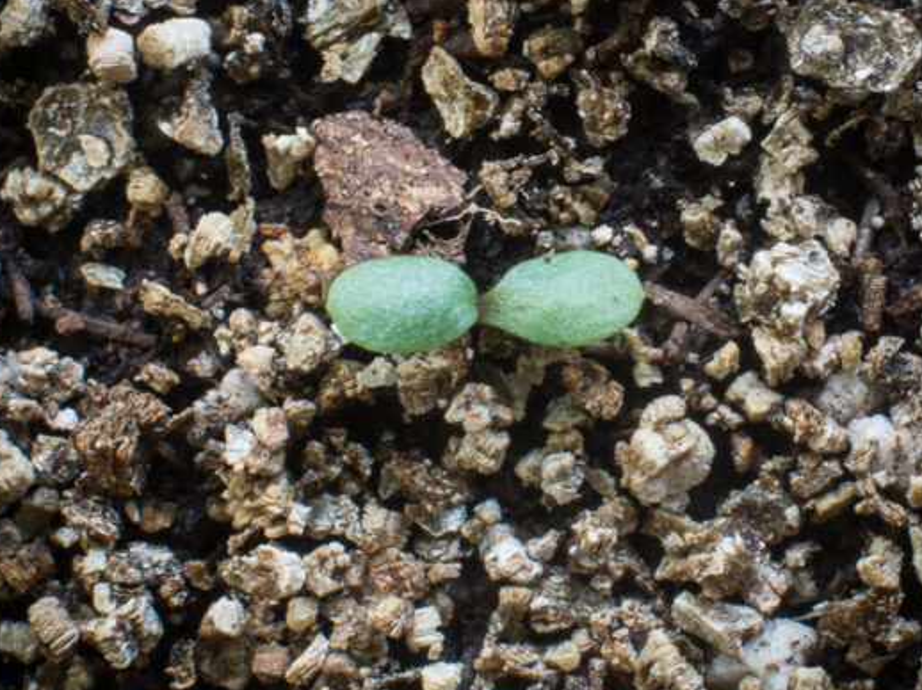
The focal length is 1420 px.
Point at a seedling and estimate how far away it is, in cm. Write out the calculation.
Pixel: (509, 306)
Opposite edges: (328, 306), (641, 296)
Size in the image = √((641 - 328)² + (306 - 296)²) = 313 px
Physical size ≈ 1.1 cm
Depth = focal length · physical size / size in the image = 1420 · 1.1 / 313 = 5.0 cm
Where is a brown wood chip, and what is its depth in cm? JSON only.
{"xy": [380, 182], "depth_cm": 5.1}
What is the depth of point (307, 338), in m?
0.051
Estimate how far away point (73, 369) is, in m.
0.052
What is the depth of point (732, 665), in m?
0.049
